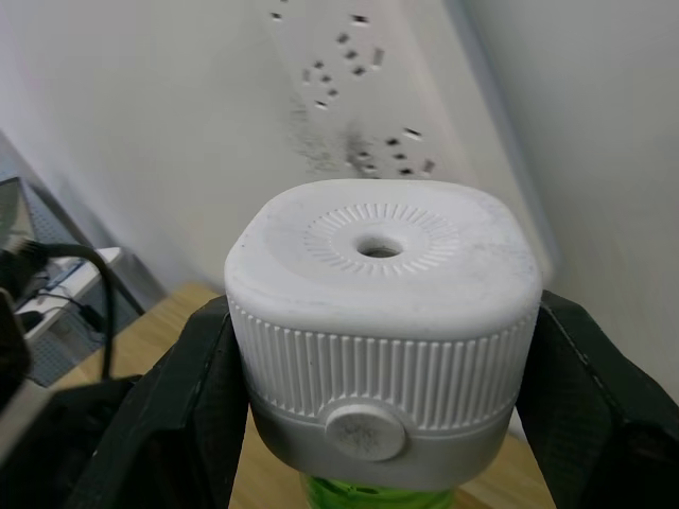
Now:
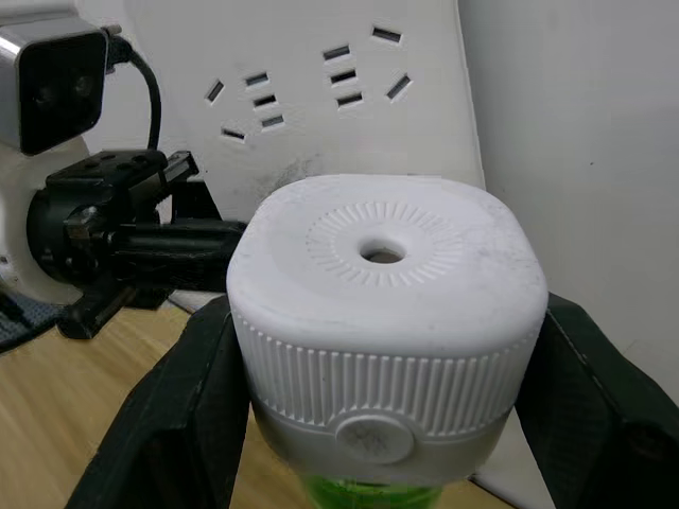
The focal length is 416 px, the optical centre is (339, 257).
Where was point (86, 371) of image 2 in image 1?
hidden
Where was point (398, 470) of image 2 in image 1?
on the gripper
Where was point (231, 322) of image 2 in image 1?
on the gripper
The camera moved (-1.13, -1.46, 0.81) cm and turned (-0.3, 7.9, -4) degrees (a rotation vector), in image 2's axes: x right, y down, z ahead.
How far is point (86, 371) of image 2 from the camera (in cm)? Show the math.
Same point in image 1: hidden, so can't triangulate
Depth ≈ 49.6 cm
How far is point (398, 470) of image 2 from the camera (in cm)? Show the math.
Same point in image 1: it moves with the camera, so can't triangulate
Depth ≈ 7.6 cm
